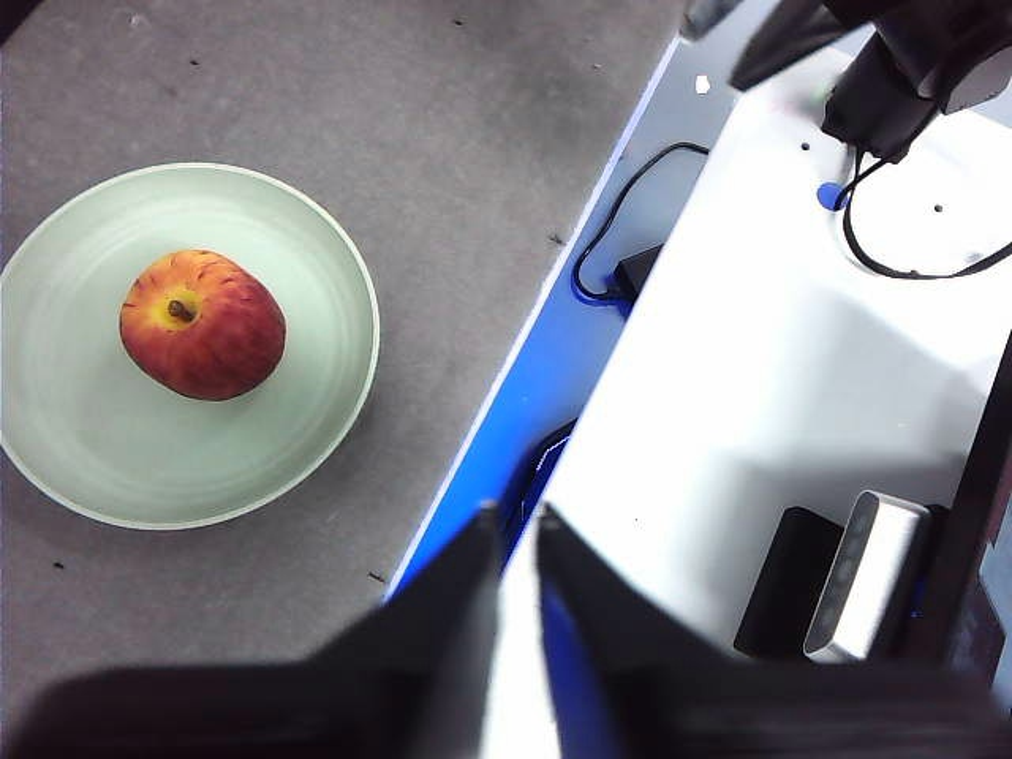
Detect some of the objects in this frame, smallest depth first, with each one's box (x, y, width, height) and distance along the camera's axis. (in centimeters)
red apple: [120, 250, 166, 150], 32.9 cm
pale green plate: [0, 163, 380, 367], 36.9 cm

